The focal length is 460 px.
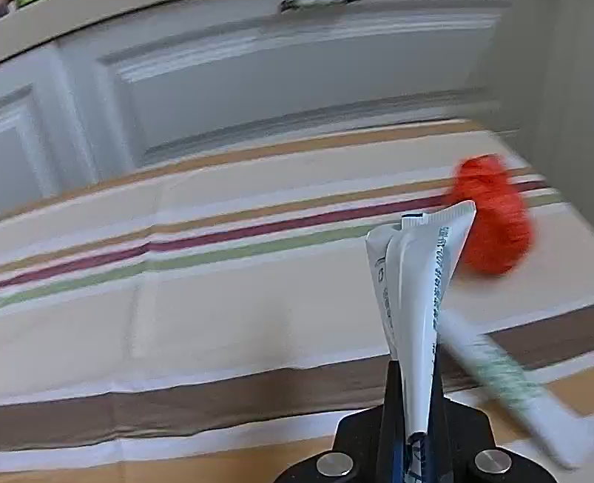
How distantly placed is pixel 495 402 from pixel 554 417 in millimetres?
28

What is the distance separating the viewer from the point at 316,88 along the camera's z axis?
692 millimetres

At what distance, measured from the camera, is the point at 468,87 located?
728mm

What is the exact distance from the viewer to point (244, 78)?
661 millimetres

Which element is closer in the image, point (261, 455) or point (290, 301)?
point (261, 455)

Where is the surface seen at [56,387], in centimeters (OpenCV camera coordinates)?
(-14.5, 7.9, 22.8)

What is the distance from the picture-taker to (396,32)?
0.649 metres

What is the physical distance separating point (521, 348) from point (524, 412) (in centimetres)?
4.3

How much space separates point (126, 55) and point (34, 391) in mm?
523

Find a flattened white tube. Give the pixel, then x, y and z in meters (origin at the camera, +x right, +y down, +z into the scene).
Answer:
(418, 296), at (0.032, 0.015, 0.117)

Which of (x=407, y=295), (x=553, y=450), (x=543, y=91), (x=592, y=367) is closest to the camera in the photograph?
(x=407, y=295)

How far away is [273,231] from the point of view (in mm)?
307

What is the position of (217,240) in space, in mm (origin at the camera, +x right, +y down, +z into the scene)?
(-55, -1, 308)

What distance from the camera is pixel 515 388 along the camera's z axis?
17.0cm

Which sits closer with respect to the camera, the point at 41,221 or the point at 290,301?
the point at 290,301

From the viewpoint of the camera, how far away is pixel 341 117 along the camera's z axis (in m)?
0.729

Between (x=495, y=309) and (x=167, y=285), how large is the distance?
19.7 cm

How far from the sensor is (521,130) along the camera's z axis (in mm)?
798
